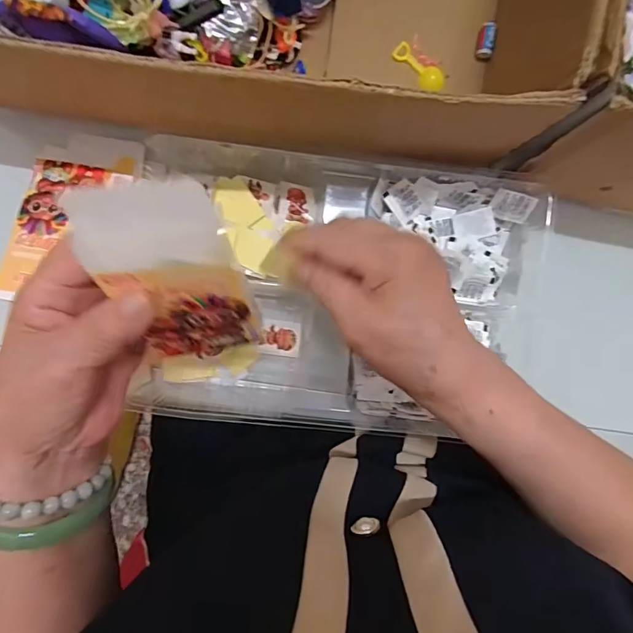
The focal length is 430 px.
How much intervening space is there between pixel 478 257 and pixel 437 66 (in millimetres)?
160

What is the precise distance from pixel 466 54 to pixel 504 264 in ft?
0.574

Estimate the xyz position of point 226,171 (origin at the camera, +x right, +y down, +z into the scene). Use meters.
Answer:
(-0.076, -0.122, 0.359)

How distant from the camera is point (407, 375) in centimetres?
21.8

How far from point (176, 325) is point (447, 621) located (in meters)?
0.191

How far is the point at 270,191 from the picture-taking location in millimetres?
357

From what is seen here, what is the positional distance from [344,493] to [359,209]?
0.673 ft

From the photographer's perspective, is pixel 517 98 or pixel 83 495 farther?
pixel 83 495

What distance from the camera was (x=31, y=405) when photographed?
0.199 meters

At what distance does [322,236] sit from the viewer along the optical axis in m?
0.236

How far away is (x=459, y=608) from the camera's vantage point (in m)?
0.184

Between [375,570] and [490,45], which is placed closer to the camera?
[375,570]

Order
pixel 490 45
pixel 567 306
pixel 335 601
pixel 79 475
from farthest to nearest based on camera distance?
pixel 567 306 > pixel 490 45 > pixel 79 475 > pixel 335 601

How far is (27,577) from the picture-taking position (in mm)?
244

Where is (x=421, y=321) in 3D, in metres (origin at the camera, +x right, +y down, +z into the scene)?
(0.052, 0.003, 0.210)

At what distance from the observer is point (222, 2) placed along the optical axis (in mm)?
283

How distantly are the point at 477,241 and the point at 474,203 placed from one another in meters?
0.031

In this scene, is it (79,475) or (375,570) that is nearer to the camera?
(375,570)

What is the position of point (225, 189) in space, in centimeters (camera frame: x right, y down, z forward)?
(-7.6, -10.5, 35.3)

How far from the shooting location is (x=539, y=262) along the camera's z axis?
3.289ft

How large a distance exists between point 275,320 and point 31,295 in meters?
0.191

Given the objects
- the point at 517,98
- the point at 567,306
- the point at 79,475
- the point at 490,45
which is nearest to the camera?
the point at 517,98

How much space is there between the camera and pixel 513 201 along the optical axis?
330 millimetres
